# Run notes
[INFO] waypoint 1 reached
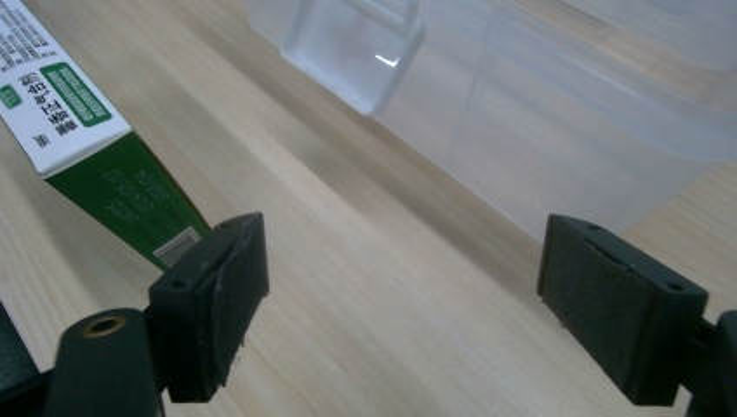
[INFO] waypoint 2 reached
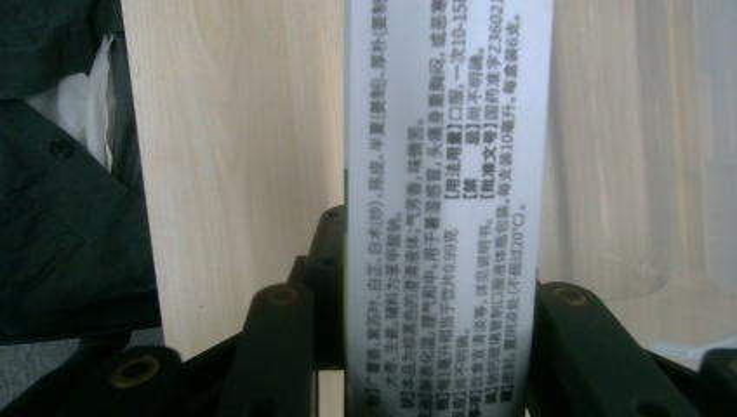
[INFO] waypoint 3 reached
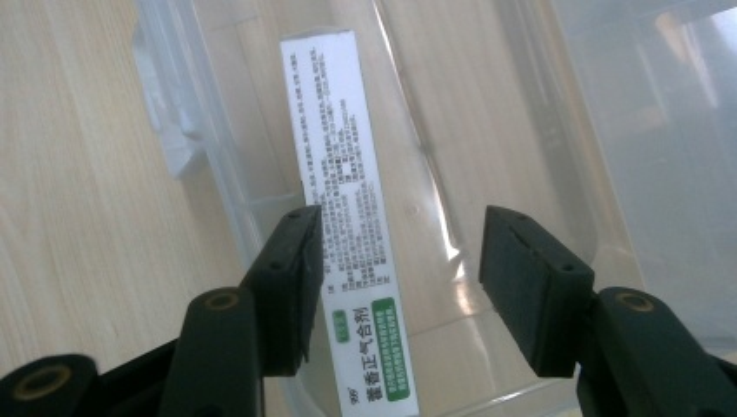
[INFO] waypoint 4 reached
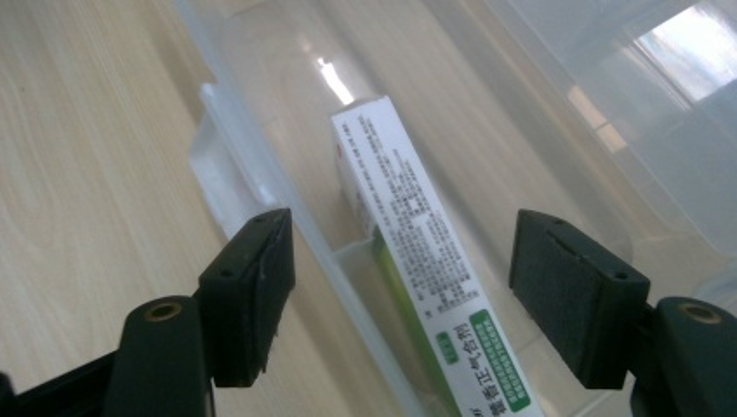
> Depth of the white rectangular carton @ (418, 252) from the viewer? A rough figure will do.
approx. 14 cm
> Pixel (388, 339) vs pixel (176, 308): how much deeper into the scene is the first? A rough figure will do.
approx. 16 cm
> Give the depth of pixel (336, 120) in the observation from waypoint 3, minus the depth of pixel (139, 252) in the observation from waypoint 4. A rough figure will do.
-11 cm
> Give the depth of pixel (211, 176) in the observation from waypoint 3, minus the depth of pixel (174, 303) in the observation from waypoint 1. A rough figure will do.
16 cm
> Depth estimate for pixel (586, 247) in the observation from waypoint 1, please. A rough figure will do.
approx. 8 cm
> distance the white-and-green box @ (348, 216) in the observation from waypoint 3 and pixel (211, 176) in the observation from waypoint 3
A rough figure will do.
approx. 13 cm
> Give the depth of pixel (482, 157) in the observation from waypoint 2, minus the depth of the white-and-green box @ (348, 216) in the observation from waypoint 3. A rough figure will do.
-7 cm
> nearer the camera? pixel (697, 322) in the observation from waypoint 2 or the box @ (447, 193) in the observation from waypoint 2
the box @ (447, 193) in the observation from waypoint 2
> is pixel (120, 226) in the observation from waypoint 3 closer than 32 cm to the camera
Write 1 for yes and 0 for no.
1
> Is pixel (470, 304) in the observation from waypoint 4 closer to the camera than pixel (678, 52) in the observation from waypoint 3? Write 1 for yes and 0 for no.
1
